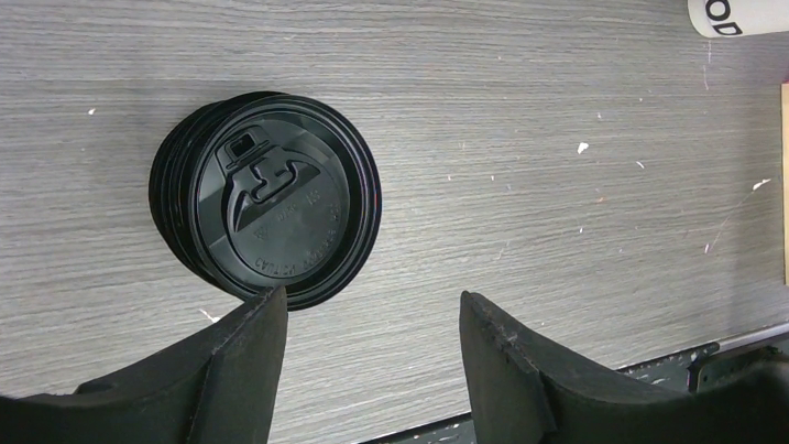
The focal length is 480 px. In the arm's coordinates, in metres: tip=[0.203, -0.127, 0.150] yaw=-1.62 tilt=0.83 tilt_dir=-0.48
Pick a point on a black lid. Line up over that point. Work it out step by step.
Black lid: at (264, 180)
Spot straight below the gripper: (302, 256)
Gap right in the image ~ -0.017 m
Gap up in the image ~ 0.035 m
Image right, in the arm's axes = (cos(yaw), sin(yaw)) = (cos(-1.62), sin(-1.62)) = (-0.049, -0.999)
Image up, in the arm's axes = (-sin(yaw), cos(yaw)) = (0.999, -0.049)
Move = gap right * image right + gap up * image up = -0.017 * (-0.049, -0.999) + 0.035 * (0.999, -0.049) = (0.036, 0.015) m
New position = tip + move = (0.203, -0.127) + (0.036, 0.015) = (0.239, -0.112) m
Length of the move = sqrt(0.036**2 + 0.015**2) = 0.039 m
Lined up to begin with (within 0.02 m)? 0.039 >= 0.02, so no
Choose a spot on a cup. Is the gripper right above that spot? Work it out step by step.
Cup: at (741, 3)
Spot straight below the gripper: (302, 256)
Gap right in the image ~ 0.325 m
Gap up in the image ~ 0.160 m
Image right, in the arm's axes = (cos(yaw), sin(yaw)) = (cos(-1.62), sin(-1.62)) = (-0.049, -0.999)
Image up, in the arm's axes = (-sin(yaw), cos(yaw)) = (0.999, -0.049)
Move = gap right * image right + gap up * image up = 0.325 * (-0.049, -0.999) + 0.160 * (0.999, -0.049) = (0.144, -0.333) m
New position = tip + move = (0.203, -0.127) + (0.144, -0.333) = (0.347, -0.460) m
Length of the move = sqrt(0.144**2 + (-0.333)**2) = 0.363 m
Lined up (within 0.02 m)? 0.363 >= 0.02, so no
